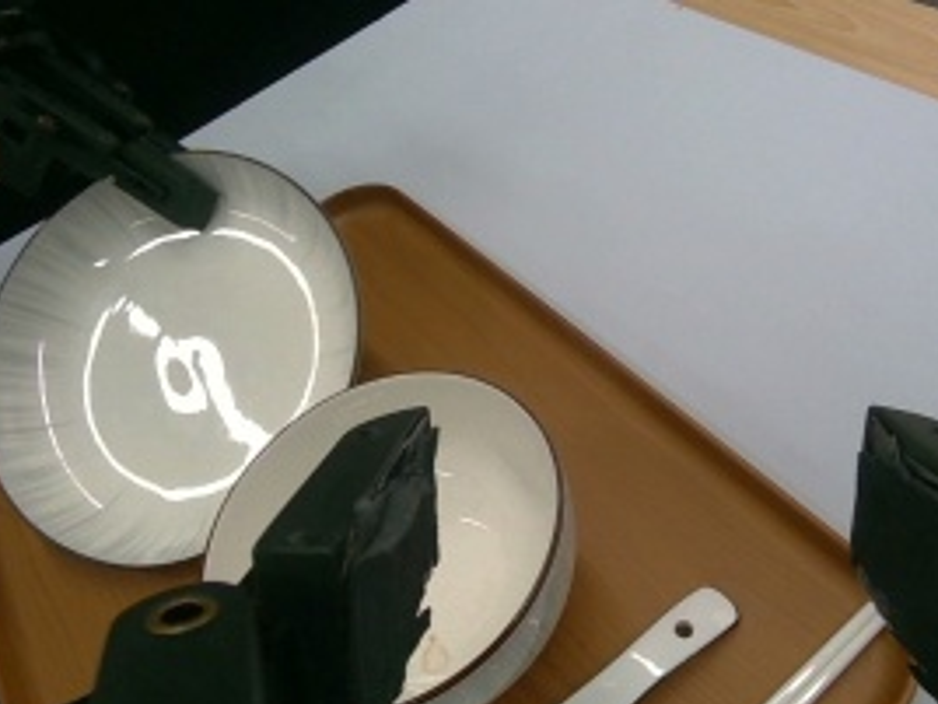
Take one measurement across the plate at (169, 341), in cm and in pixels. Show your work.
Real size: about 18.1 cm
Edge pixels: (18, 506), (295, 190)
Apparent size = sqrt((295 - 18)^2 + (506 - 190)^2) = 420 px
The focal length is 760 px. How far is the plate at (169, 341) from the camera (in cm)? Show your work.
Depth = focal length * real size / apparent size = 760 * 18.1 / 420 = 32.8 cm
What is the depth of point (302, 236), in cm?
33.8
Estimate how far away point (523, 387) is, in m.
0.33
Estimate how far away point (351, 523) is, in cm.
7.3
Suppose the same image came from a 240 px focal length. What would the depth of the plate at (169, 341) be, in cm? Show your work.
Depth = focal length * real size / apparent size = 240 * 18.1 / 420 = 10.3 cm
